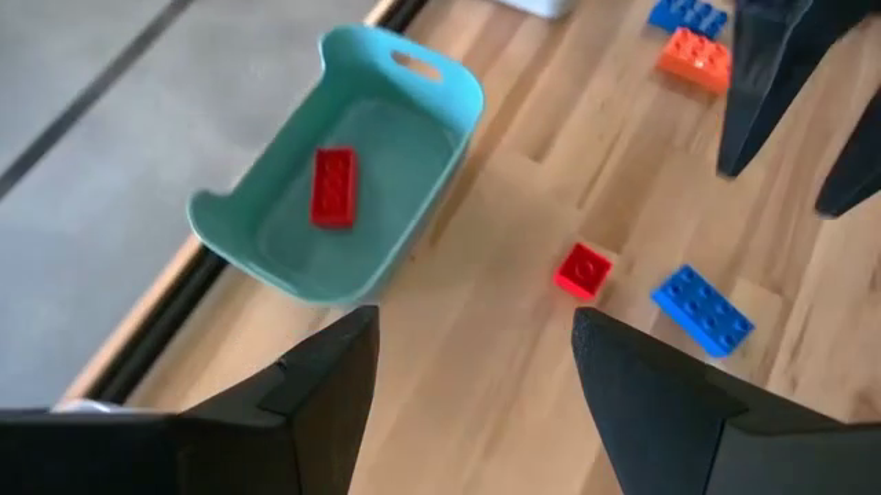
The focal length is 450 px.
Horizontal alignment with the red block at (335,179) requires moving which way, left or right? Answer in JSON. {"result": "left"}
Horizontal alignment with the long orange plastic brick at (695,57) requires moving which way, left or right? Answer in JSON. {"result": "right"}
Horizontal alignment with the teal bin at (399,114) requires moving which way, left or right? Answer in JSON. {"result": "left"}
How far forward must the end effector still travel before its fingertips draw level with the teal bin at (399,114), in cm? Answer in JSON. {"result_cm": 32}
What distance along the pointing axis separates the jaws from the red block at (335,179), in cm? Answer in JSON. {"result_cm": 27}
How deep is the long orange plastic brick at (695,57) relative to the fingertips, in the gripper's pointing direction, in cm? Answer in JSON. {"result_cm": 33}
